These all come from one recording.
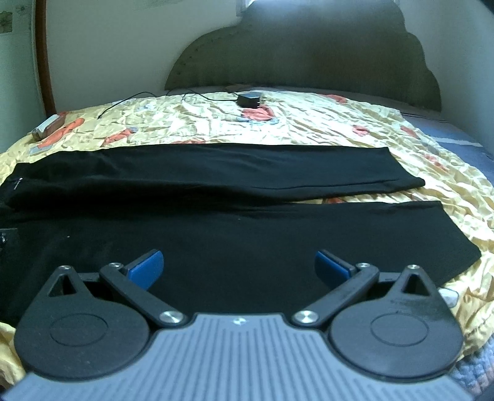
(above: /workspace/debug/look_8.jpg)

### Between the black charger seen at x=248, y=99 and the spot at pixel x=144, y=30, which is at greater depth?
The spot at pixel x=144, y=30.

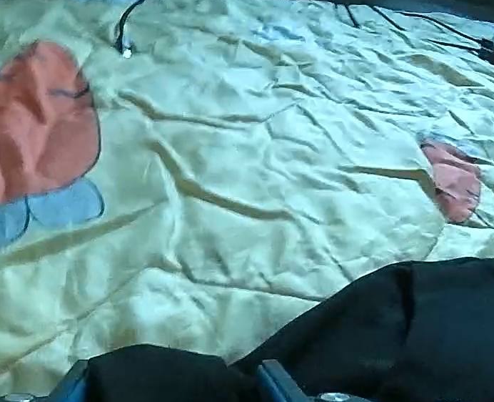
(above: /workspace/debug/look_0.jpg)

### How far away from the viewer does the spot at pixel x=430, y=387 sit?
~15.0 cm.

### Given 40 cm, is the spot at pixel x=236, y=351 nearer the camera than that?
Yes.

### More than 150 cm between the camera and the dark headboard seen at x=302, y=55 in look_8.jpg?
No.

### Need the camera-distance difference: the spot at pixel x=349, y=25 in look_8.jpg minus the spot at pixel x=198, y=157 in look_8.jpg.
~58.7 cm.

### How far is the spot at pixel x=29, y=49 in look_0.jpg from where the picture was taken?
~36.0 cm.

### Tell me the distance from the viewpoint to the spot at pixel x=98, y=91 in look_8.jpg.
~101.5 cm.

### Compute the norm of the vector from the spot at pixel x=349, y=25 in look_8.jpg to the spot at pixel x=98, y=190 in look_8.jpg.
~145.3 cm.

